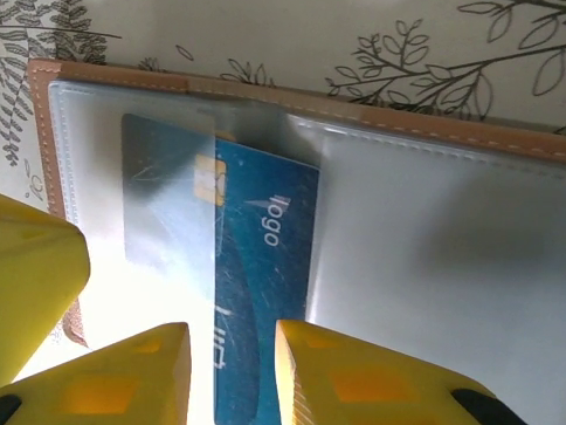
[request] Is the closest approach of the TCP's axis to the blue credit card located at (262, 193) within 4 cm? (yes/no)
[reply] Yes
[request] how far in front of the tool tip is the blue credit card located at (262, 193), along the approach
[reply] 1.5 cm
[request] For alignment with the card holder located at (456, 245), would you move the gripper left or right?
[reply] Right
